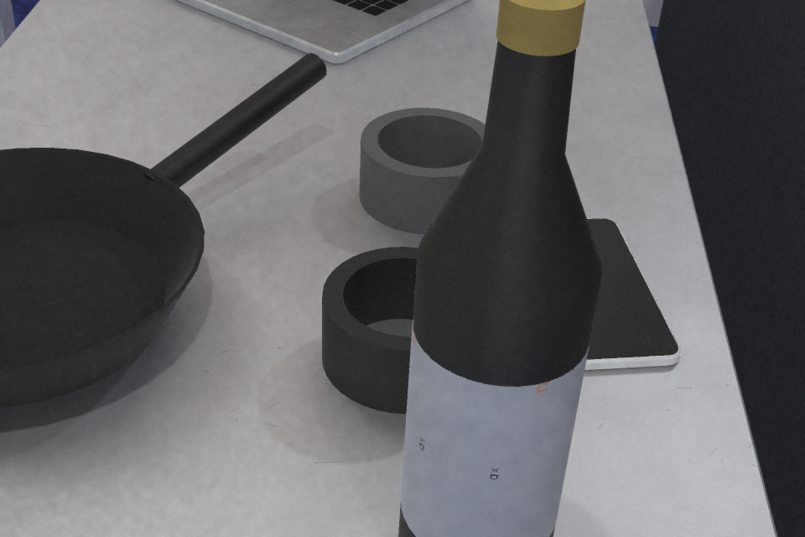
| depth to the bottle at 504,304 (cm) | 43.6 |
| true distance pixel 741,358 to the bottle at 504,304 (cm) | 124.2 |
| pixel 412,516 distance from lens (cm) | 53.1 |
